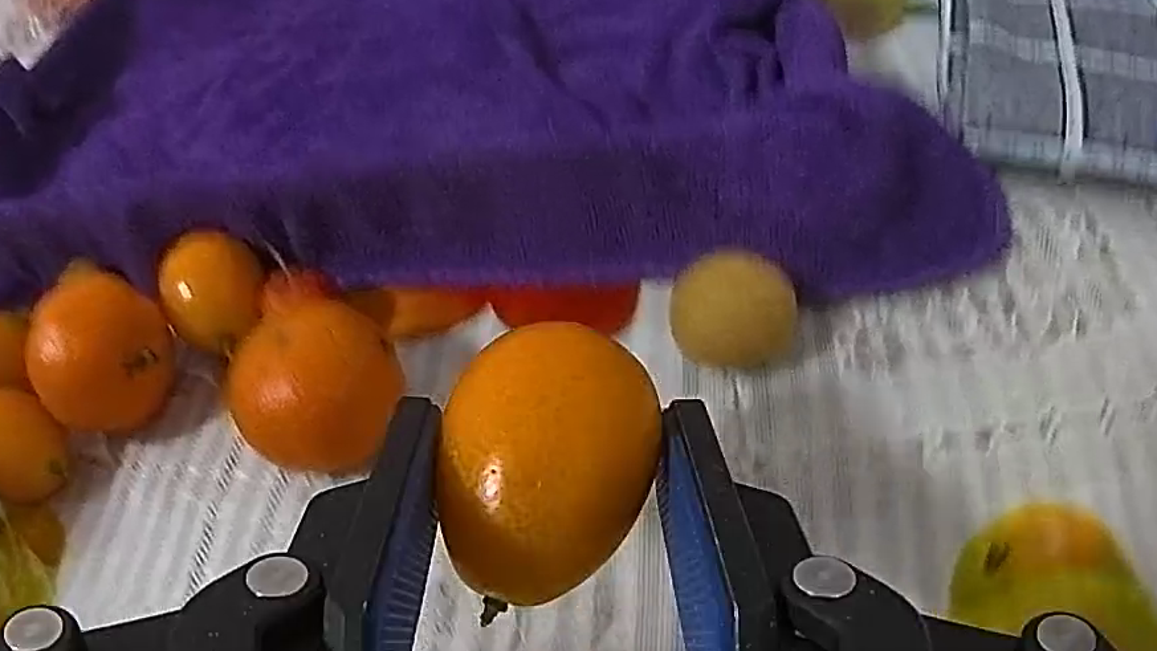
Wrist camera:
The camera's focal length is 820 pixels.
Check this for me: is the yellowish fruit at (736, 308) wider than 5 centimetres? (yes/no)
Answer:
no
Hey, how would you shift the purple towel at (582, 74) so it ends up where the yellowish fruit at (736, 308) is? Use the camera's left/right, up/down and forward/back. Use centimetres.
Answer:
right by 2.8 centimetres, down by 6.6 centimetres and back by 9.9 centimetres
